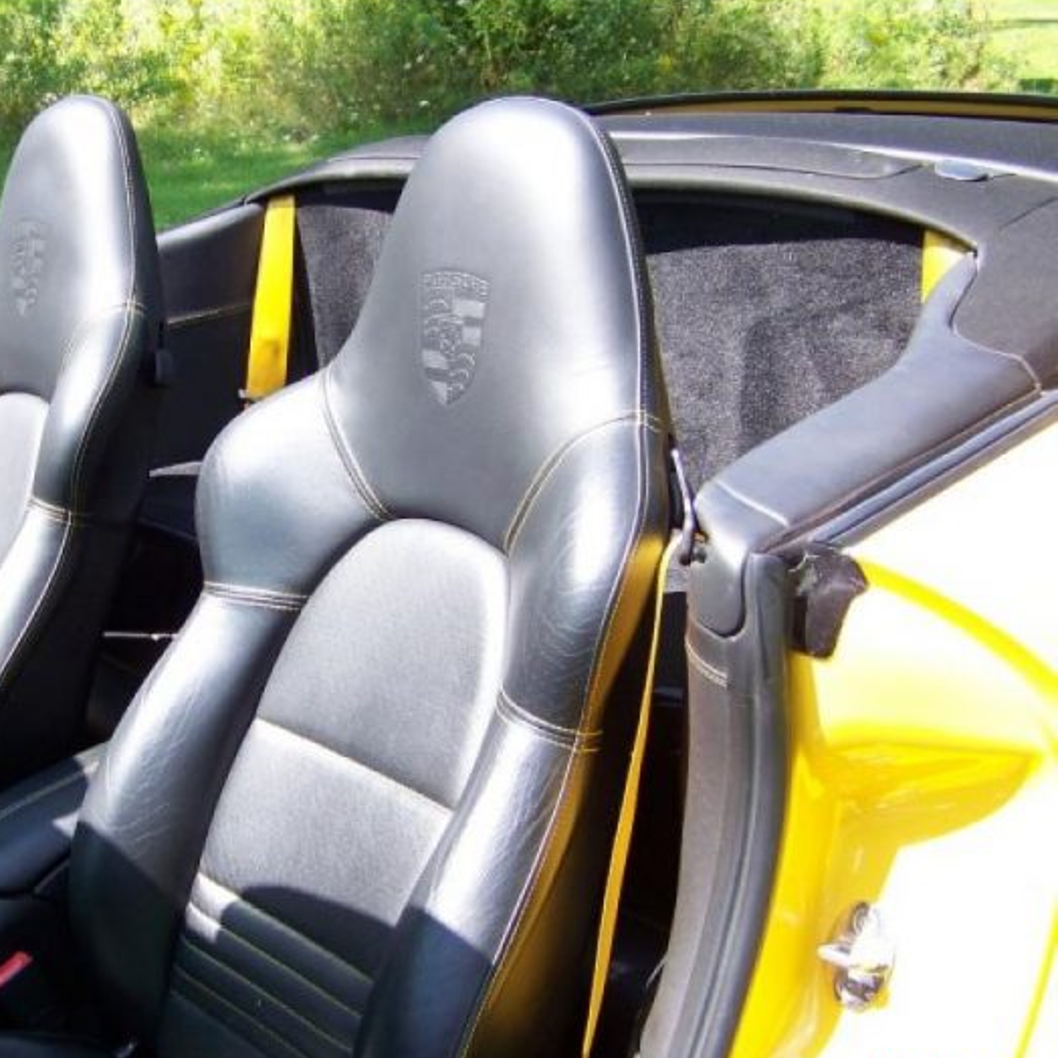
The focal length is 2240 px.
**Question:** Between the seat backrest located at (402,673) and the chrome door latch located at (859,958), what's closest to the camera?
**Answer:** Pretty sure it's the chrome door latch.

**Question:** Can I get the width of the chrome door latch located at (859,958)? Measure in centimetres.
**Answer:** It measures about 4.7 centimetres.

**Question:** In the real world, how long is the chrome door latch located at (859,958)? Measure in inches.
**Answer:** My estimate is 2.7 inches.

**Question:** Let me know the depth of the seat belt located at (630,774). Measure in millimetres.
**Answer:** Approximately 1596 millimetres.

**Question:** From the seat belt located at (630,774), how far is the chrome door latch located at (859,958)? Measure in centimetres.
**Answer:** About 23.5 centimetres.

